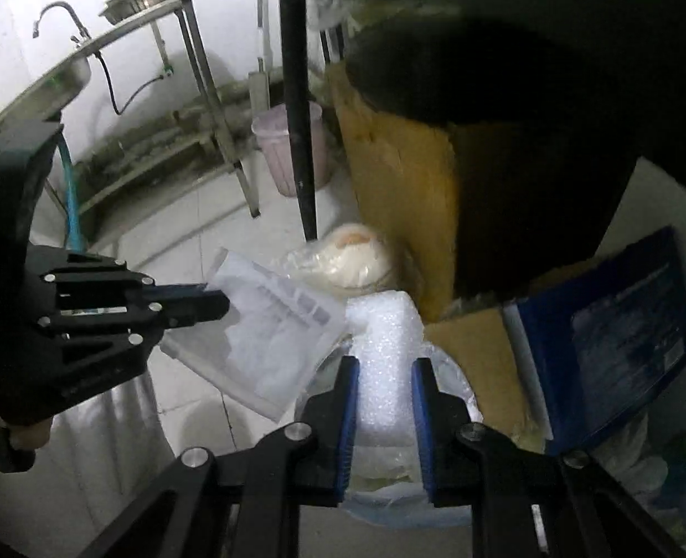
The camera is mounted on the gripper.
Q1. Point (303, 182): more than 0.5 meters from the lens or not? Yes or no?
A1. Yes

Q2. Figure out whether the blue box @ (617, 333) or point (393, 76) is nearer the camera.
A2. The blue box @ (617, 333)

Q3. the white foam block @ (384, 344) or point (406, 42) nearer to camera
A3. The white foam block @ (384, 344)

Q4. how far away is point (177, 267) from the camera in this shot
No need to be exact.
A4. 1.03 meters

